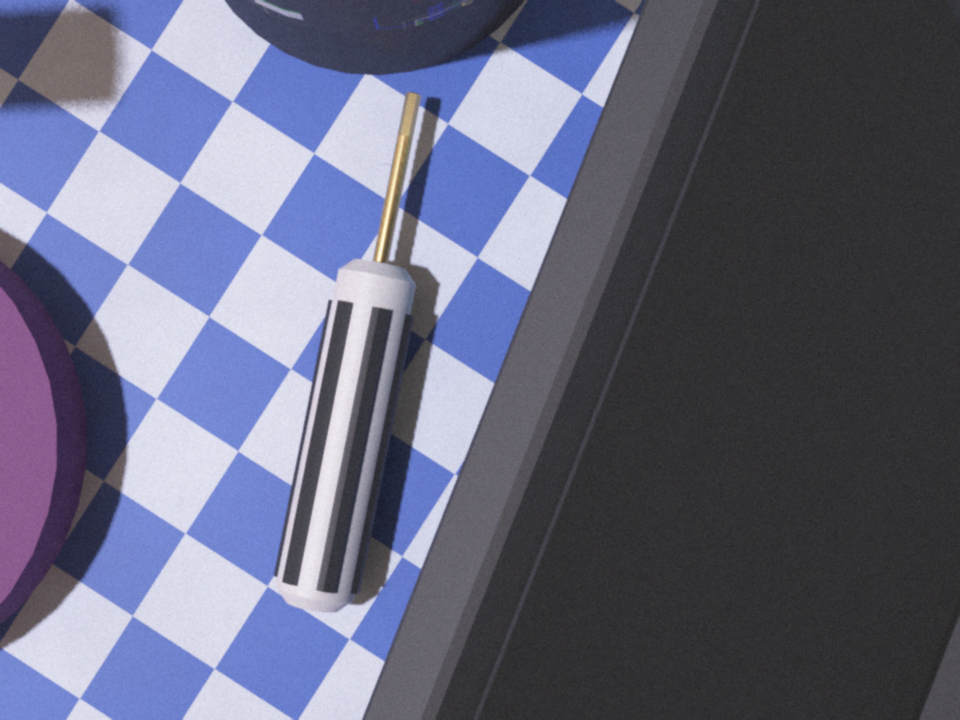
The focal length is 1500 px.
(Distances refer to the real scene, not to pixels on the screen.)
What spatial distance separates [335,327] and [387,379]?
1.6 cm

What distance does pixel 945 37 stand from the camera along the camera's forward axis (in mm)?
210

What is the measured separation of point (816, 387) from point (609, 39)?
0.160m

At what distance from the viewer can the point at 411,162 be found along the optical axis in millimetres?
350

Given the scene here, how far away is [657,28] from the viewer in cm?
15.5

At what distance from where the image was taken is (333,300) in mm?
337

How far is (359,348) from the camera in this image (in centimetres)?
33.0

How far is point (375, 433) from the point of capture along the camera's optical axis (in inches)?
13.11

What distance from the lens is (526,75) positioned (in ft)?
1.148

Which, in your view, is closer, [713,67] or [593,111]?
[713,67]

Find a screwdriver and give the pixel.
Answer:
(350, 415)

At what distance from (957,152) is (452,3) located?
11.5cm

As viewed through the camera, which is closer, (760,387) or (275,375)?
(760,387)

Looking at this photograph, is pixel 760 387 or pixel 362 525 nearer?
pixel 760 387

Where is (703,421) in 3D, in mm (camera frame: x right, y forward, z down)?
(27, 183, 7)

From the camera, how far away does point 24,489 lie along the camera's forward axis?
0.325 m

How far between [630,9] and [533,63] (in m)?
0.026

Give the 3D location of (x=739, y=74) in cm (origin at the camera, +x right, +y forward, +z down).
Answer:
(2.8, 16.1, -3.1)
